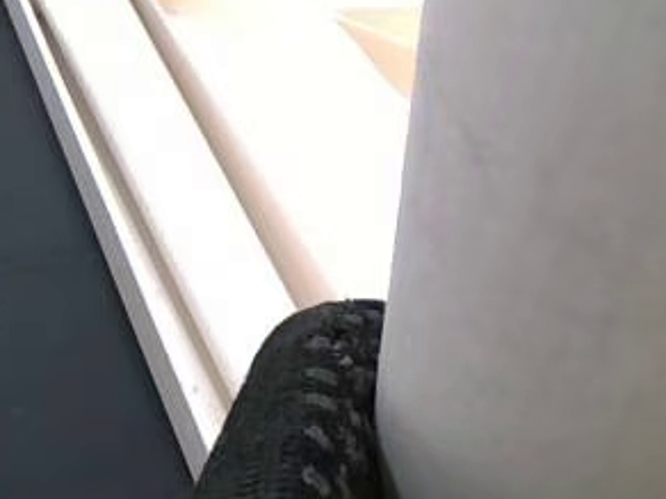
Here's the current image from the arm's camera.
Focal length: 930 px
Where along the depth axis is the surface at x=12, y=461, counting from the camera in m?
Answer: 0.276 m
Depth ordering question: the surface at x=90, y=402 in front of the surface at x=322, y=493 relative to the camera? (yes/no)
Answer: no
Depth check: is the surface at x=17, y=393 in front of the surface at x=452, y=381 from the camera's point of view? (yes/no)
Answer: no
what depth is the surface at x=42, y=267 at
Measure in m.
Answer: 0.339 m
How far from the camera would you say the surface at x=80, y=386 is in m?
Answer: 0.297 m
Measure the surface at x=17, y=393 to the surface at x=90, y=402, straight line. Measure in m.
Answer: 0.023 m
